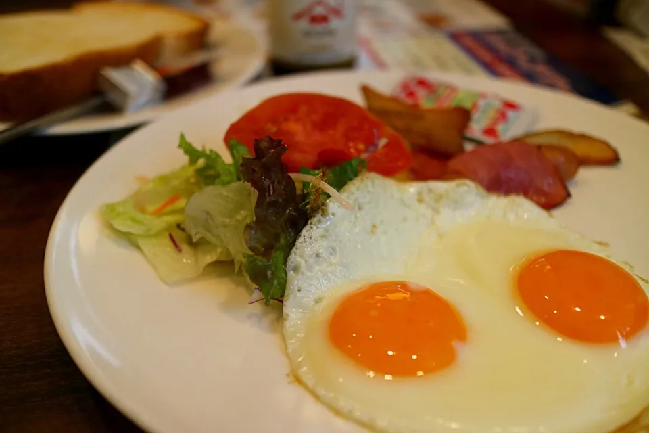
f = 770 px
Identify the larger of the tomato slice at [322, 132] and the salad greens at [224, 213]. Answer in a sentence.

The salad greens comes out bigger.

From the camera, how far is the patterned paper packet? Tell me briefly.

Roughly 0.35 metres from the viewpoint.

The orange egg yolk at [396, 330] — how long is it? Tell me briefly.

0.04 metres, roughly.

